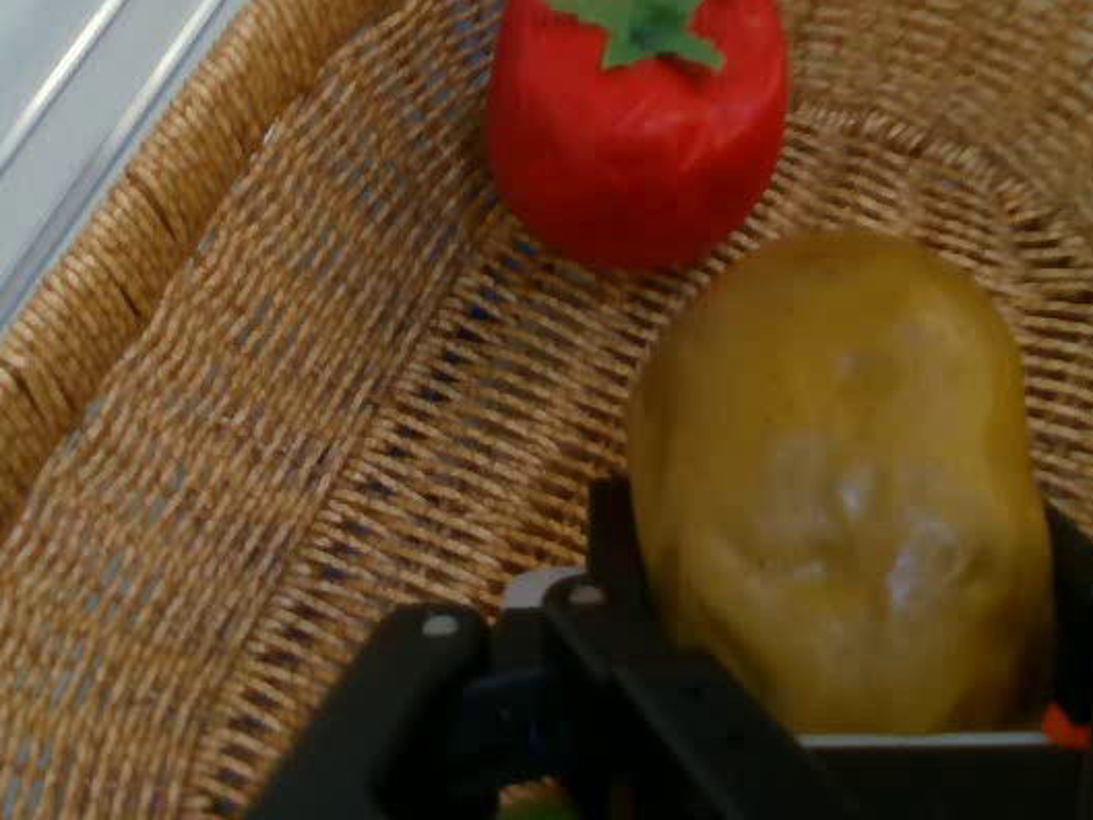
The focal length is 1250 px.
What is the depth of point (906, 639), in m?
0.136
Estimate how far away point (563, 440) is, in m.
0.290
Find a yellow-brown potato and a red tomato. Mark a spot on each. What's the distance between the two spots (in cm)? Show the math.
Yellow-brown potato: pixel (848, 471), depth ≈ 14.1 cm
Red tomato: pixel (631, 100), depth ≈ 25.6 cm
Gap in the image plane ≈ 6.6 cm
Depth gap = 25.6 − 14.1 = 11.5 cm
Straight-line distance = √(gap in the image plane² + depth gap²) = √(6.6² + 11.5²) = 13.3 cm
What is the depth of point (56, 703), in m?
0.246
